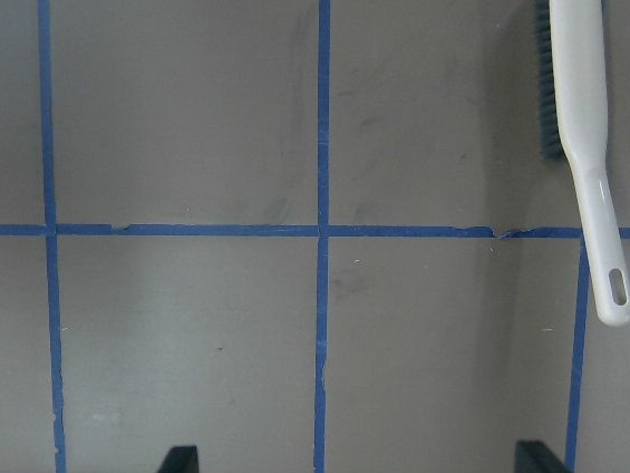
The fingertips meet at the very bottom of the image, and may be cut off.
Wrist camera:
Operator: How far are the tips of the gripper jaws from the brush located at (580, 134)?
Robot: 0.352m.
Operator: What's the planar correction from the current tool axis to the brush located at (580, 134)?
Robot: Right by 0.195m, then up by 0.140m.
